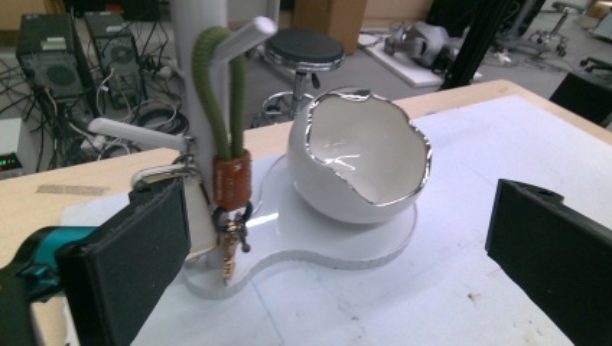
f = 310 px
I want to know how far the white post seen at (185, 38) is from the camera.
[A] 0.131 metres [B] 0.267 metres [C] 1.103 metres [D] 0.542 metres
A
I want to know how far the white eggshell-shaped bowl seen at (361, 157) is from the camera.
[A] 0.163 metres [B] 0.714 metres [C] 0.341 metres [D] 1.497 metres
C
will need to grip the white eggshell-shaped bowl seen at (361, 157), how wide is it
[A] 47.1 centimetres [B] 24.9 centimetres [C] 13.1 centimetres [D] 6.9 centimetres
C
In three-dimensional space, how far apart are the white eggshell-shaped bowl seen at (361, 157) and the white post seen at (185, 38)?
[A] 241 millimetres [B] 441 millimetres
A
